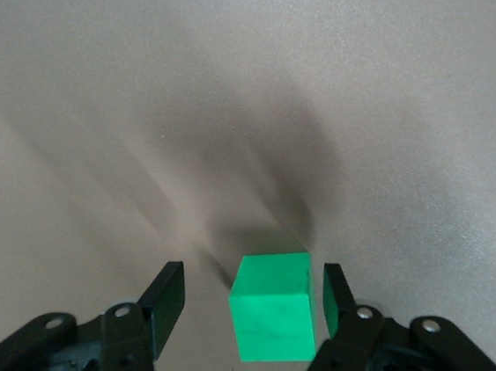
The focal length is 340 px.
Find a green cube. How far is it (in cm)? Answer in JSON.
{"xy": [272, 304], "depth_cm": 12.5}
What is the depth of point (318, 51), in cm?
13.4
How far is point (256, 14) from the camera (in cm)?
13.3
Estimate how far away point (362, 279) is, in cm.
15.8
